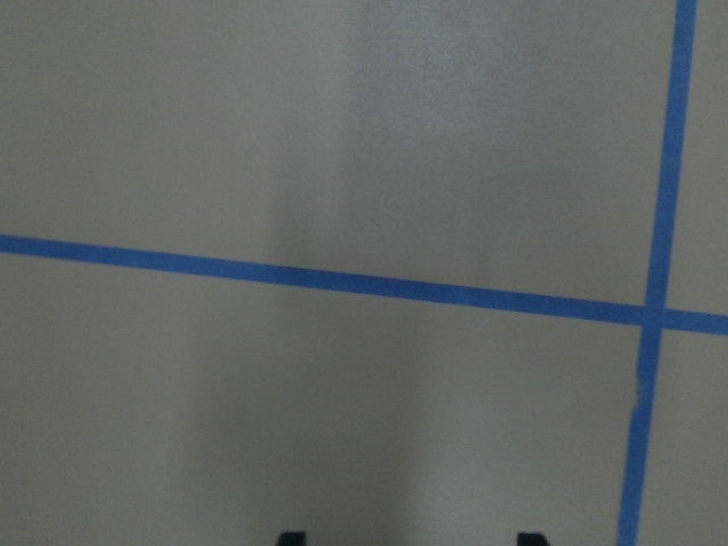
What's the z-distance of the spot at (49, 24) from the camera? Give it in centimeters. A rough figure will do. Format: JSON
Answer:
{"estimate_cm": 29}
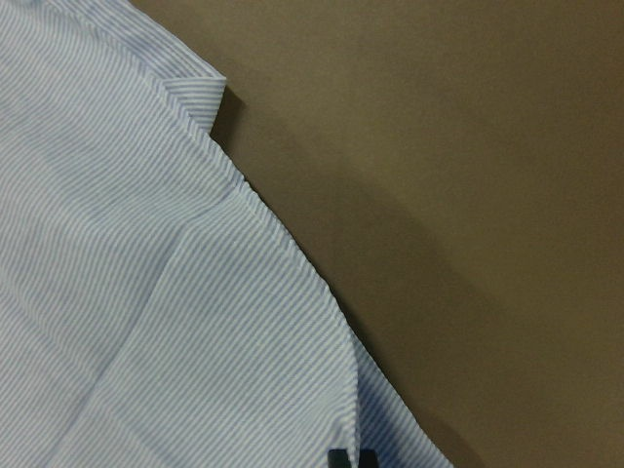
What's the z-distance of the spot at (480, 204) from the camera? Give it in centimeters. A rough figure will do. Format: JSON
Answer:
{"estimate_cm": 18}
